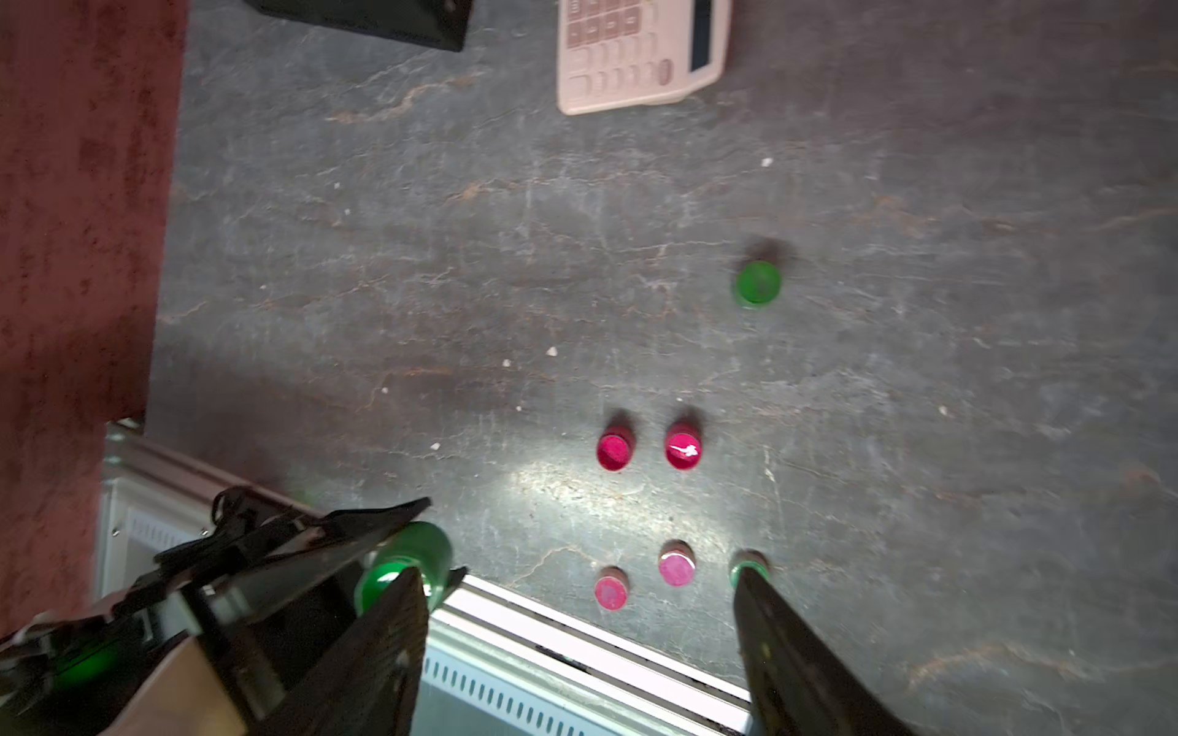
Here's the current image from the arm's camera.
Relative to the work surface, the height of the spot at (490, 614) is 0.0 inches.
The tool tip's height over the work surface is 11.5 inches.
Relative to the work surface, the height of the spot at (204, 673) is 10.1 inches.
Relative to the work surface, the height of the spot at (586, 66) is 0.7 inches.
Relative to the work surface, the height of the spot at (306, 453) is 0.0 inches.
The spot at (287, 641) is 9.4 inches above the work surface.
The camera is 15.0 inches above the work surface.
